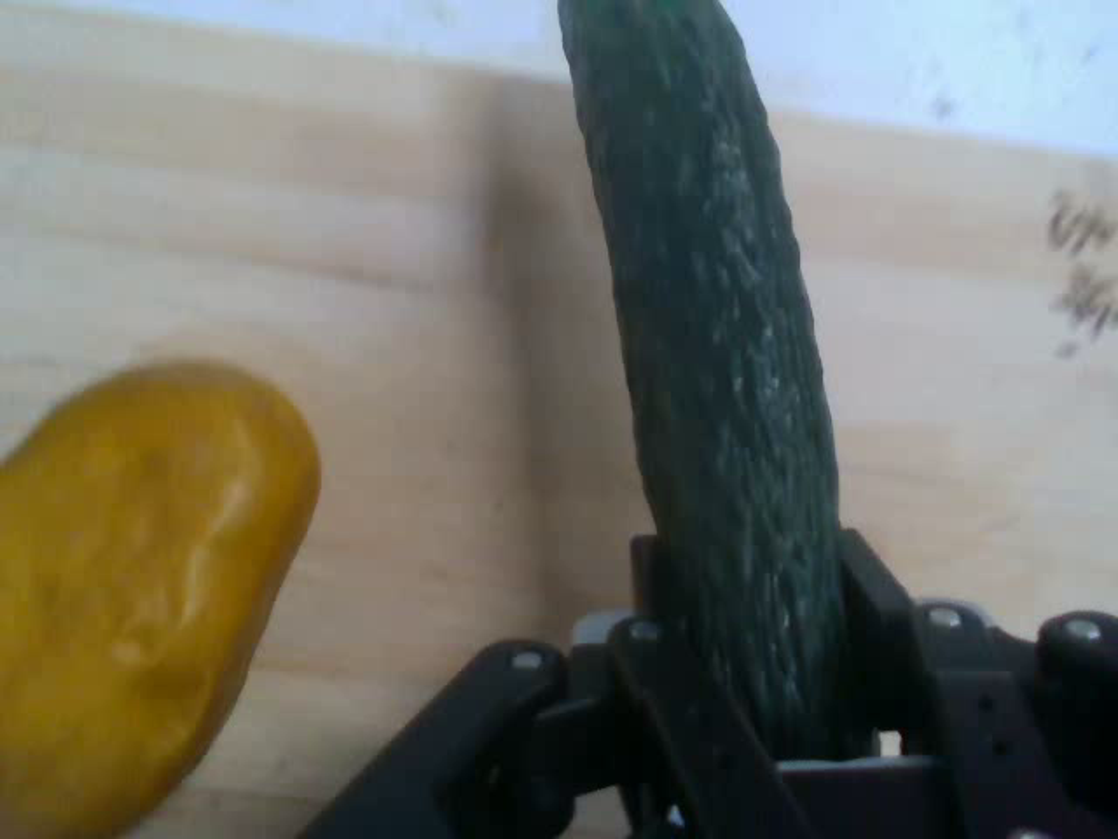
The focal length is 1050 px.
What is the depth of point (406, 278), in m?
0.259
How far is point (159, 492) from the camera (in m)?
0.187
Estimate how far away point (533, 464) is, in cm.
24.6
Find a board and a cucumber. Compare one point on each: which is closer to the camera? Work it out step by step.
Board: pixel (355, 226), depth ~ 26.2 cm
Cucumber: pixel (724, 371), depth ~ 15.2 cm
Comparison: 15.2 < 26.2
Answer: cucumber
